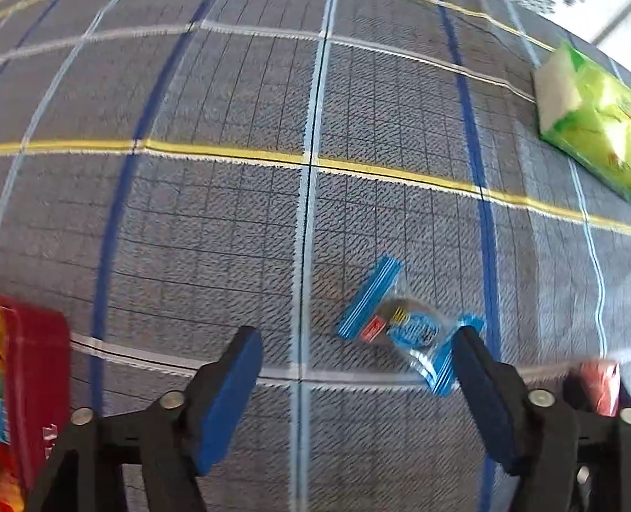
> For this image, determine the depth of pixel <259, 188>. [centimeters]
17.0
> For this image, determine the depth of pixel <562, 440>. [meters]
0.052
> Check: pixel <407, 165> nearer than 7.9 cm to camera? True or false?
False
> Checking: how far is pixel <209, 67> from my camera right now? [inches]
7.4
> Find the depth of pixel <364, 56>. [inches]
8.0
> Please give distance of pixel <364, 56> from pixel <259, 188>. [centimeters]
12.6
